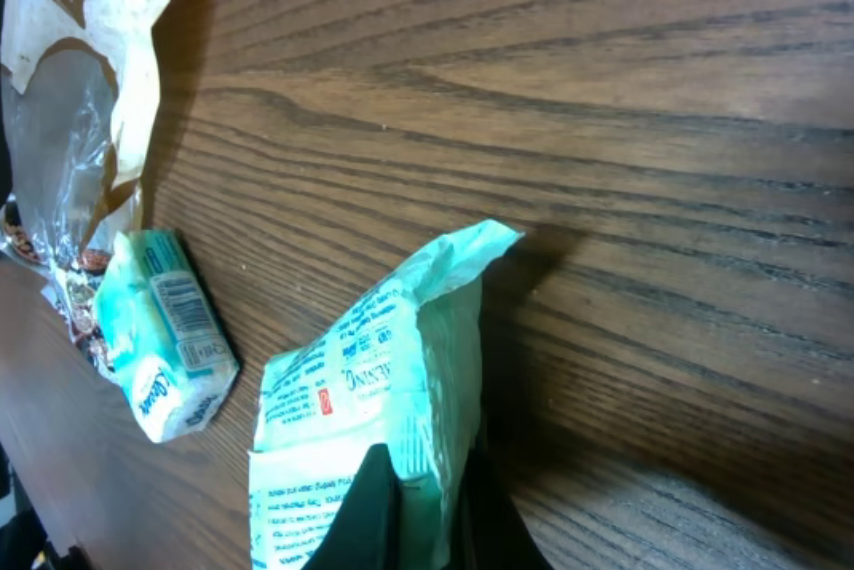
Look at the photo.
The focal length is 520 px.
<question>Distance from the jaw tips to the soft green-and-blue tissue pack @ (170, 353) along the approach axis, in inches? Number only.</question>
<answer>3.4</answer>
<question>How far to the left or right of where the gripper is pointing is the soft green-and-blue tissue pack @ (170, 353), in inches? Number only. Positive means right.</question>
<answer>-4.0</answer>
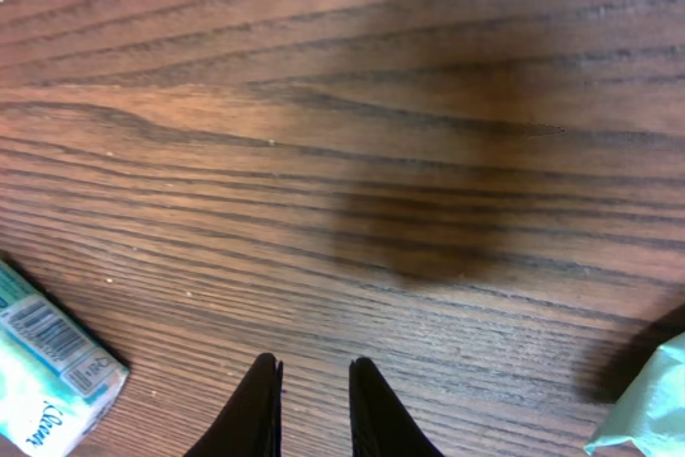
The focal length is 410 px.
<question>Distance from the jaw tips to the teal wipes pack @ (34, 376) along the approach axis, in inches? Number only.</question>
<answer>1.5</answer>
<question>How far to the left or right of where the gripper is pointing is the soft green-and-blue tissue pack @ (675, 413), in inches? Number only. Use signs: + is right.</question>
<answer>2.9</answer>
